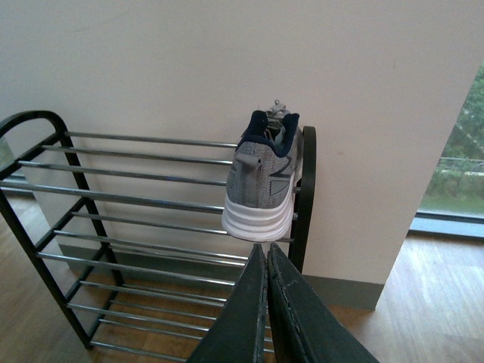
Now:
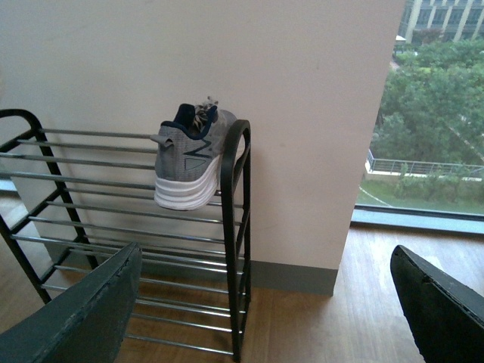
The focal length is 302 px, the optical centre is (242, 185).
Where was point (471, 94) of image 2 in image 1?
out of view
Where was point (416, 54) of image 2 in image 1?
hidden
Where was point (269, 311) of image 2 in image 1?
hidden
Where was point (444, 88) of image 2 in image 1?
hidden
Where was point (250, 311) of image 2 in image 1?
hidden
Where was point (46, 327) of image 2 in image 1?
on the gripper
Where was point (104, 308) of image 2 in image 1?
on the gripper
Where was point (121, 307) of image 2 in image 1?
on the gripper
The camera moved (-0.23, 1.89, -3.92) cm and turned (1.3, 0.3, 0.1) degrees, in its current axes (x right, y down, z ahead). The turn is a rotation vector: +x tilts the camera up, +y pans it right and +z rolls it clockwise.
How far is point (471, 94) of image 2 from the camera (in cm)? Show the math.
Match in image 1: out of view, so can't triangulate
Depth ≈ 88.2 cm
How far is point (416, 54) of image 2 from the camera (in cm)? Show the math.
Match in image 1: hidden, so can't triangulate
Depth ≈ 84.3 cm
